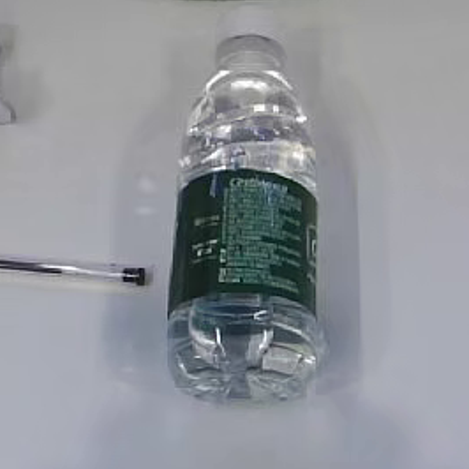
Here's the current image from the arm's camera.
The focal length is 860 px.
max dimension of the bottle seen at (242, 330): 18 centimetres
